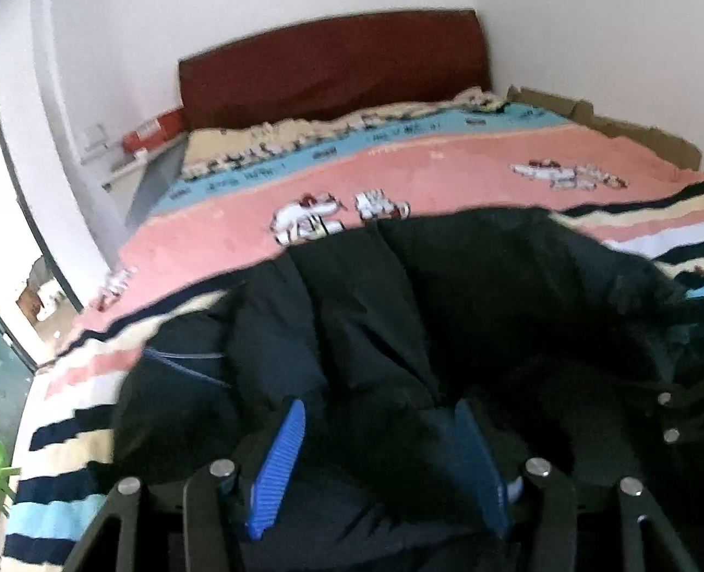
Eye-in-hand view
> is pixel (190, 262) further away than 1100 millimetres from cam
No
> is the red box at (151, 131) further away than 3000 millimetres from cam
No
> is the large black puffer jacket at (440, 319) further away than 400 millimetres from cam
No
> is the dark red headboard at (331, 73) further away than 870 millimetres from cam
Yes
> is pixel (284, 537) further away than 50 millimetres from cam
Yes
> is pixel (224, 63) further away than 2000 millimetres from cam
No
